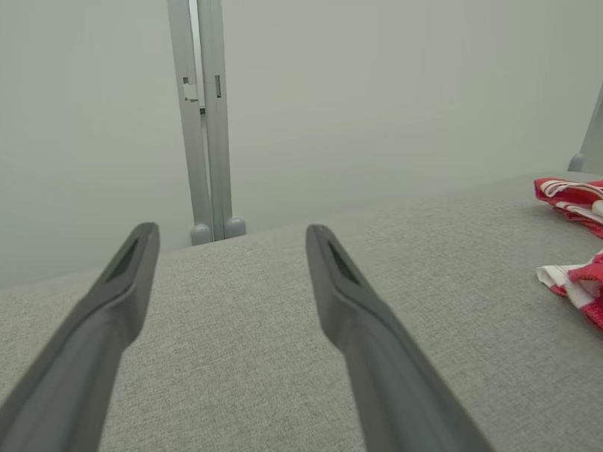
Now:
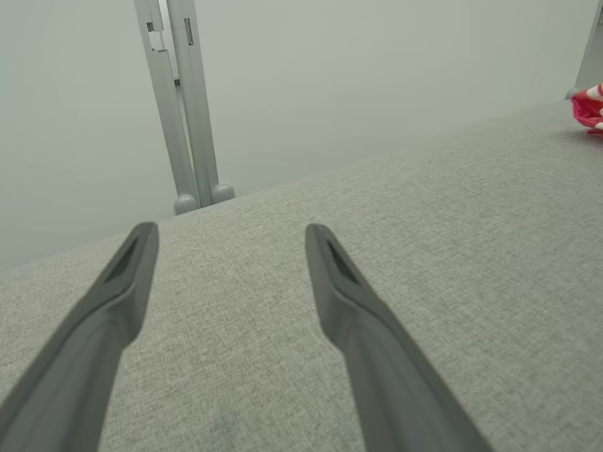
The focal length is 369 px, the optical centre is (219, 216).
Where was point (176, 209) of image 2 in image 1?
[192, 238]
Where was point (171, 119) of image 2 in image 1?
[195, 157]
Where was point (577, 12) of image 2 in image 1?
[583, 85]
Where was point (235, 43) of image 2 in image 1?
[257, 97]
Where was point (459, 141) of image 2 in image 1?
[440, 205]
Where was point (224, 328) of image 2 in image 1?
[218, 341]
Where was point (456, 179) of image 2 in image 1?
[425, 240]
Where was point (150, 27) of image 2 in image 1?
[186, 80]
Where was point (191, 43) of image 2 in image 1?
[219, 96]
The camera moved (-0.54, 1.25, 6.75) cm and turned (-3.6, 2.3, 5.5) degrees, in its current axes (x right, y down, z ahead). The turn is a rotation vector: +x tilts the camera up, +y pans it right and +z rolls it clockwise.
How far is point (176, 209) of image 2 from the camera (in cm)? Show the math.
Match in image 1: (192, 238)
Lens distortion: small
Corrected for the turn = (192, 238) rotated by (3.6, -2.3, -5.5) degrees = (178, 218)
Parallax in y = 218 - 209 = 9 px, too small to triangulate
Depth ≈ 63.0 cm
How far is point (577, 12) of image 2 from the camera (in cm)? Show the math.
Match in image 1: (583, 85)
Lens distortion: too large to triangulate
Depth ≈ 76.0 cm
